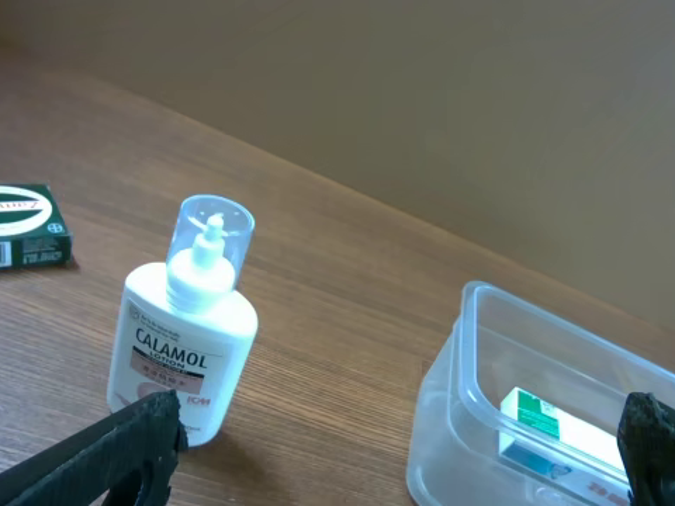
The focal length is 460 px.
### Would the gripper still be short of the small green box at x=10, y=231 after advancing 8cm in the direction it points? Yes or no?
Yes.

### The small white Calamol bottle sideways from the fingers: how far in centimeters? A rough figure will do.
left: 9

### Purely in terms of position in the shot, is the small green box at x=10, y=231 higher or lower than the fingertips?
Higher.

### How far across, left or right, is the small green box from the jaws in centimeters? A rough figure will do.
left: 24

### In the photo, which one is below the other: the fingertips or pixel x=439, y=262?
The fingertips.

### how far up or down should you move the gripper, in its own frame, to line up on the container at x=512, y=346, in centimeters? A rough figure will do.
down: 14

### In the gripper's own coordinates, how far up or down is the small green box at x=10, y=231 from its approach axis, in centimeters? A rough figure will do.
down: 4

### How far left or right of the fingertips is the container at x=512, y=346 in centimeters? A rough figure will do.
right: 8

